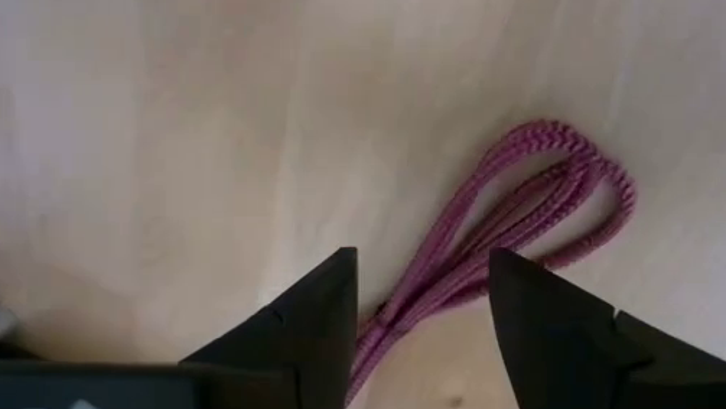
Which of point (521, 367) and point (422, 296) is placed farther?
point (422, 296)

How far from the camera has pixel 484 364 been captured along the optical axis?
147 millimetres

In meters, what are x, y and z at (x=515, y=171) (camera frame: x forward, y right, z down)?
(0.118, 0.039, -0.008)

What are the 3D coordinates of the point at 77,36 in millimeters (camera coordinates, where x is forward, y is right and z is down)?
(131, -82, -48)

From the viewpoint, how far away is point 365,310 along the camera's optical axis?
5.85 inches

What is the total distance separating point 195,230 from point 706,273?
0.146 meters

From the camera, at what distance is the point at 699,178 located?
0.362ft

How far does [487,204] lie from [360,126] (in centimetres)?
4.0

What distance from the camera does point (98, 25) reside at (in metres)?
0.128

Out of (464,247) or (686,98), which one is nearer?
(686,98)

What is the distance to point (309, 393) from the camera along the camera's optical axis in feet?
0.219

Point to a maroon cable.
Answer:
[521, 211]

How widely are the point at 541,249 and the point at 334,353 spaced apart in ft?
0.229

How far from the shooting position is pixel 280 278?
0.496ft

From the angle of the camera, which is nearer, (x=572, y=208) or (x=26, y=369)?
(x=26, y=369)

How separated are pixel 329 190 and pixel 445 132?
37mm

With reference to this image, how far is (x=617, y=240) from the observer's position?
121 mm

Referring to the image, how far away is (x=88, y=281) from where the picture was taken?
17.2cm
